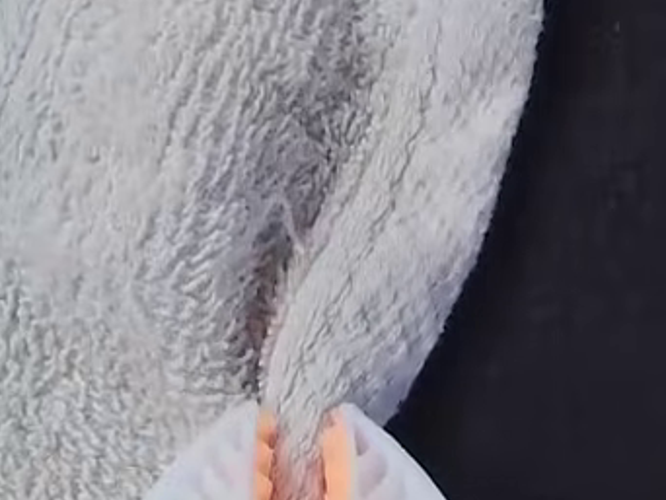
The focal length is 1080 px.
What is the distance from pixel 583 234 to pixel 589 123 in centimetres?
1.7

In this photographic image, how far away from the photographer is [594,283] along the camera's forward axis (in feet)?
0.448

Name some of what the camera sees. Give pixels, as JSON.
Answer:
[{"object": "towel", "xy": [162, 65]}]

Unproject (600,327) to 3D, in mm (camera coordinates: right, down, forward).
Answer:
(35, 10, 134)

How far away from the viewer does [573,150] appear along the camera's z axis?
0.469 ft

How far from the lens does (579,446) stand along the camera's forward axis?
0.129 m

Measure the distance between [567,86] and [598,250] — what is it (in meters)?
0.025

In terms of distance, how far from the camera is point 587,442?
0.129 m

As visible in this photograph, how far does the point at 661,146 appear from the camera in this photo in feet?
0.469

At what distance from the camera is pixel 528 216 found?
14.0cm

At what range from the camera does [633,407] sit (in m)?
0.131

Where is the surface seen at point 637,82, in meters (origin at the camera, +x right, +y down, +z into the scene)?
(0.044, -0.024, 0.146)

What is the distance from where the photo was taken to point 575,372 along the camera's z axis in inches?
5.21
